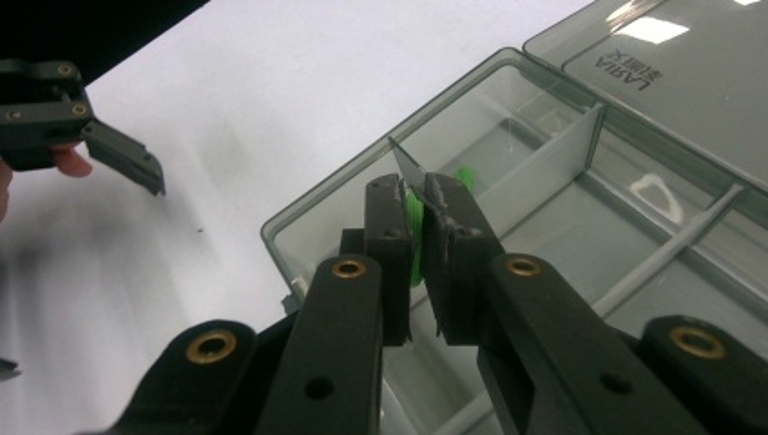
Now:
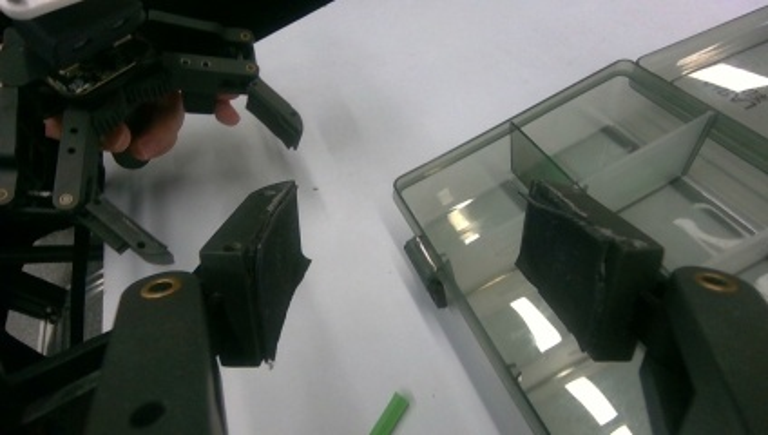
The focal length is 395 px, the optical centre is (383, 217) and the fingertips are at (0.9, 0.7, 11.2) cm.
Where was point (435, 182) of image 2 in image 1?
[317, 215]
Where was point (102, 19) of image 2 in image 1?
out of view
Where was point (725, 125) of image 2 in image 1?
[616, 116]
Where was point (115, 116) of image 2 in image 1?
out of view
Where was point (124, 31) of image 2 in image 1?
out of view
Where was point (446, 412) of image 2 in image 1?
out of view
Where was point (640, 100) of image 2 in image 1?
[534, 89]
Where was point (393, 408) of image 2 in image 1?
out of view
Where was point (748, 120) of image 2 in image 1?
[642, 103]
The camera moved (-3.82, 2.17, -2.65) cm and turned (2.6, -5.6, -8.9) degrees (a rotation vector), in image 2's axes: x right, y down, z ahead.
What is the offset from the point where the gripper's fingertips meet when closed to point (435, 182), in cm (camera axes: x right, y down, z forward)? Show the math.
In image 1: (317, 215)
Lens distortion: small
Corrected for the turn = (317, 215) rotated by (-2.6, 5.6, 8.9) degrees = (356, 226)
Parallax in x = 356 - 435 = -79 px
Pixels from centre = 356 - 383 = -27 px
Depth = (focal length · move right - pixels from centre · move ahead) / parallax = (395 · (-3.82) - (-27) · (-2.65)) / (-79) = (-1508.9 - 71.55) / (-79) = -1580.45 / (-79) = 20.0 cm
Right of the camera = (x - centre x) · depth / focal length = (435 - 383) · 20.0 / 395 = 2.6 cm
Down from the camera = (y - centre y) · depth / focal length = (182 - 217) · 20.0 / 395 = -1.8 cm
Offset = (right, down, depth) - fingertips = (2.6, -1.8, 20.0) - (0.9, 0.7, 11.2) = (1.7, -2.5, 8.8) cm
Between the fingers? no
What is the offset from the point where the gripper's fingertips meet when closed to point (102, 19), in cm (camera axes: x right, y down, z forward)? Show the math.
In image 1: out of view, so can't triangulate
Depth by eye ≈ 17.3 cm
Right of the camera ≈ -12.4 cm
Down from the camera ≈ -8.8 cm
Offset = (right, down, depth) - fingertips = (-12.4, -8.8, 17.3) - (0.9, 0.7, 11.2) = (-13.3, -9.5, 6.1) cm
Between the fingers? no
